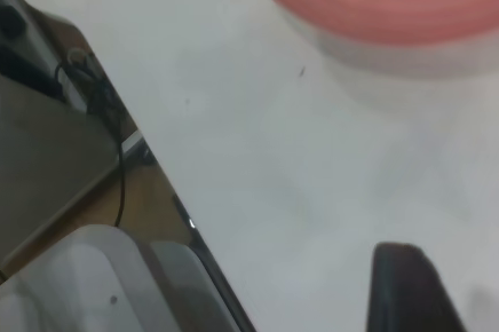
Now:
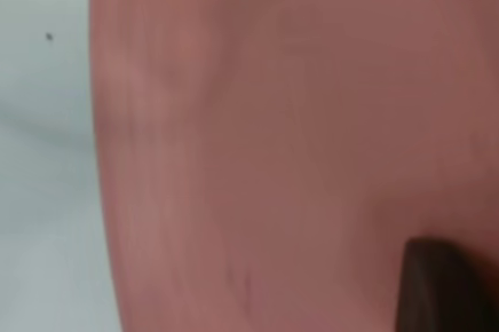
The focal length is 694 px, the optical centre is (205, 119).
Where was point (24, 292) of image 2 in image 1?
[221, 171]
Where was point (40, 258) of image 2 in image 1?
[229, 145]
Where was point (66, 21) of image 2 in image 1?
out of view
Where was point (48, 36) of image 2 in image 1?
out of view
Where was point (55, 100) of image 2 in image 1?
[223, 33]
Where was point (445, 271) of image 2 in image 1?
on the gripper
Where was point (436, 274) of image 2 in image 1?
on the gripper
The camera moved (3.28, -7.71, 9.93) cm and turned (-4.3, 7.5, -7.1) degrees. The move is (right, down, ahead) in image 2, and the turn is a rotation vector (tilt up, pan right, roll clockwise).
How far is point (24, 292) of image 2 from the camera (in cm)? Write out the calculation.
In image 1: (221, 171)
Lens distortion: small
With the camera's turn undone = (221, 171) rotated by (4.3, -7.5, 7.1) degrees = (127, 115)
Shift in y = 115 − 292 = -177 px
Pixels from centre = 115 − 119 = -4 px
Depth = (focal length × move down − pixels from centre × move ahead) / shift = (694 × (-7.71) − (-4) × 9.93) / (-177) = (-5350.74 − (-39.72)) / (-177) = -5311.02 / (-177) = 30.0 cm
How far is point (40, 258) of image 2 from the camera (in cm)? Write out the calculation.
In image 1: (229, 145)
Lens distortion: small
With the camera's turn undone = (229, 145) rotated by (4.3, -7.5, 7.1) degrees = (138, 90)
Shift in y = 90 − 258 = -168 px
Pixels from centre = 90 − 119 = -29 px
Depth = (focal length × move down − pixels from centre × move ahead) / shift = (694 × (-7.71) − (-29) × 9.93) / (-168) = (-5350.74 − (-287.97)) / (-168) = -5062.77 / (-168) = 30.1 cm
